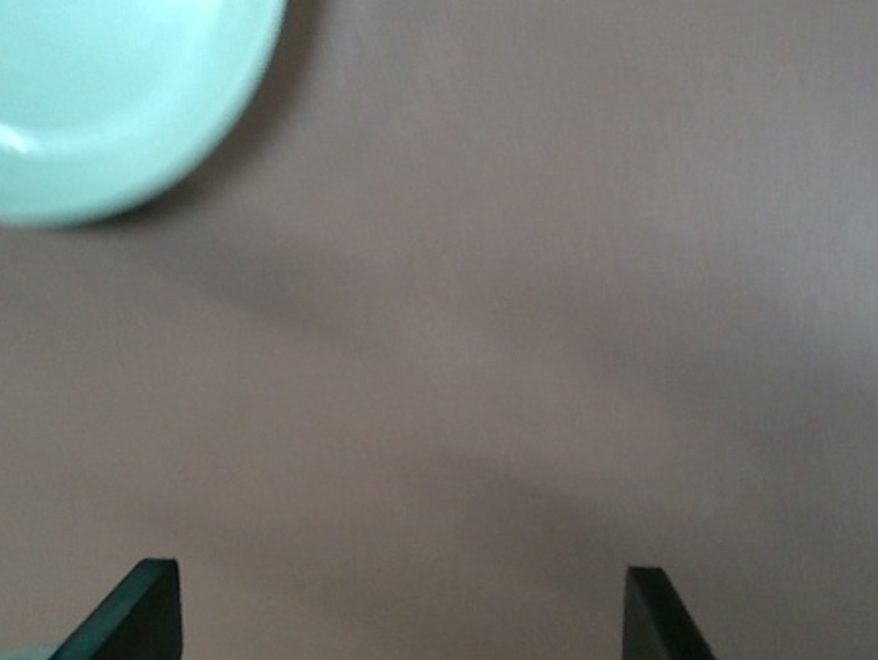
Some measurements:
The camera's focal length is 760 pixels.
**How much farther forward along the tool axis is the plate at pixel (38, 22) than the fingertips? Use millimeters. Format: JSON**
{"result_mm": 120}

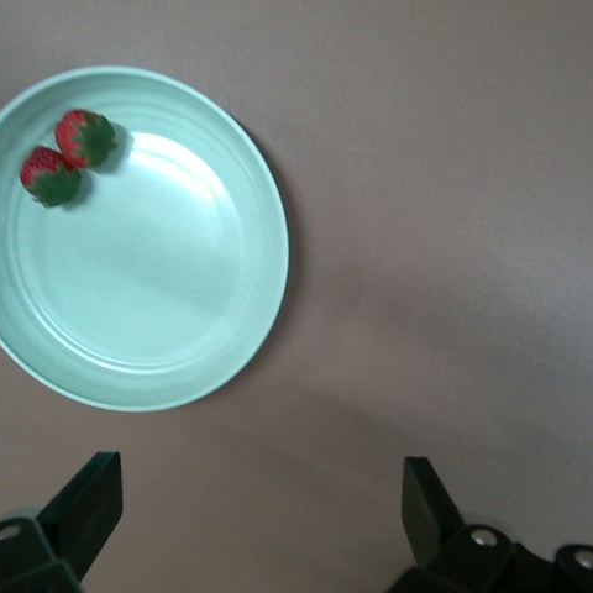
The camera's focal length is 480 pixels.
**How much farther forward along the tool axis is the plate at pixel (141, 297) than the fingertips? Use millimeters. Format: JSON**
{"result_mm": 143}

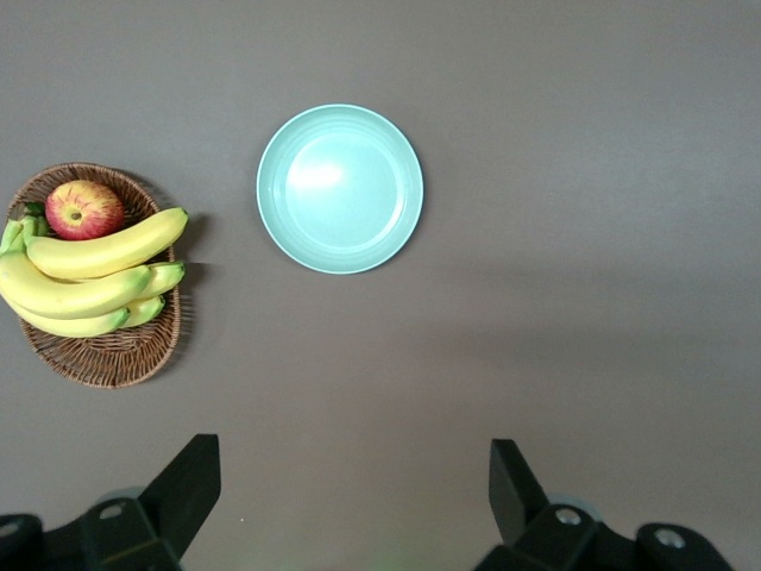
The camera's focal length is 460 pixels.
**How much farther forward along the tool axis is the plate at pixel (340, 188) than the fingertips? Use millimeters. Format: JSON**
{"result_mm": 417}

